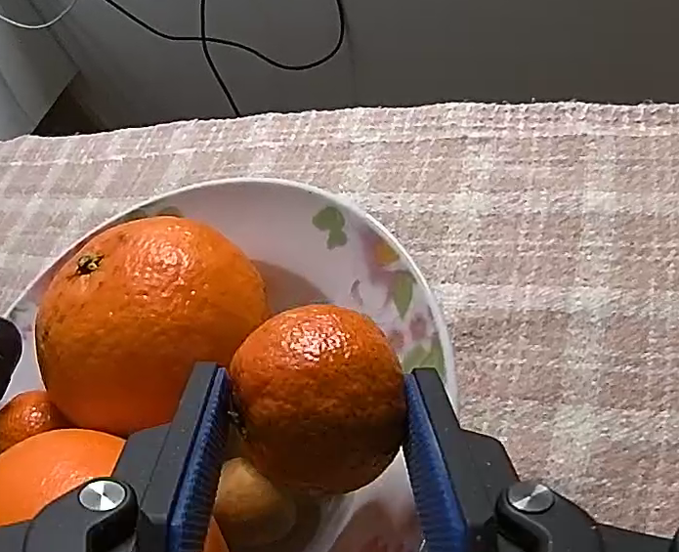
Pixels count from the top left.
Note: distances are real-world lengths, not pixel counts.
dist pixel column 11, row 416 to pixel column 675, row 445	196 mm
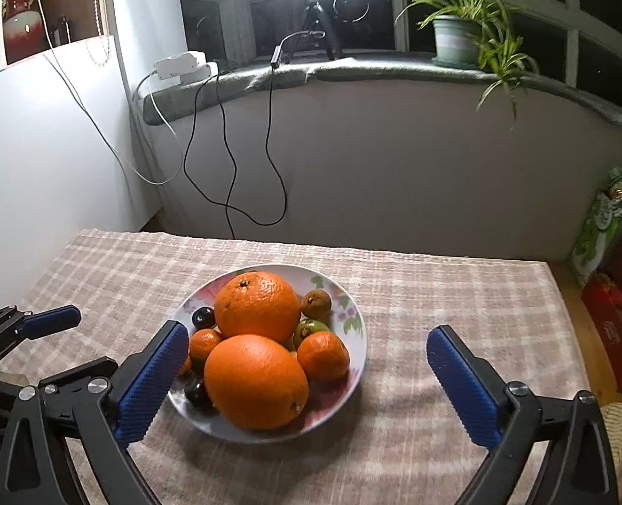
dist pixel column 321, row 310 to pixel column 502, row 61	427 mm
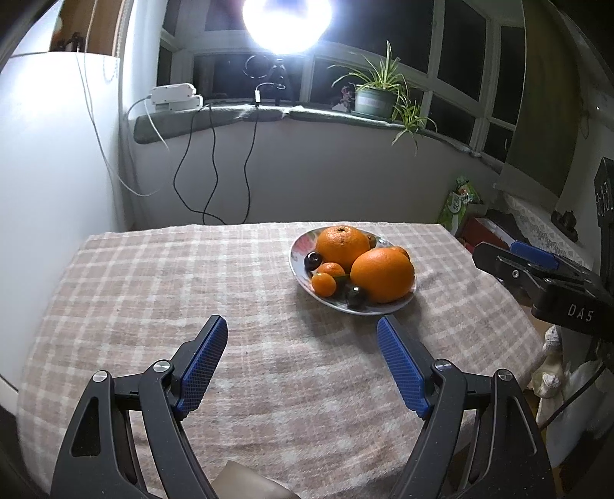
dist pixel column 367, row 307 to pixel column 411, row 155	681 mm
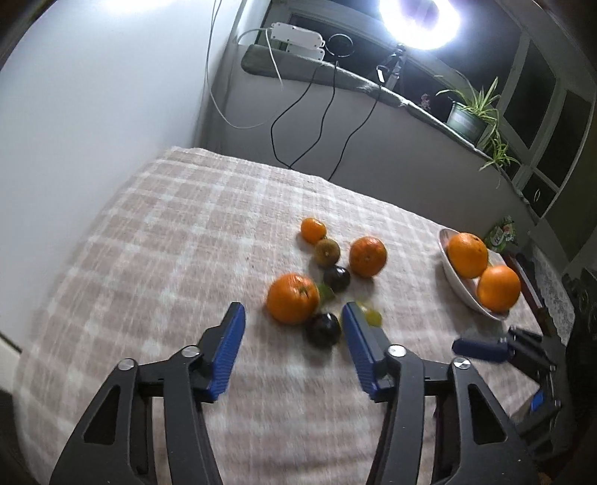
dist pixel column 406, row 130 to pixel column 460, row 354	595 mm
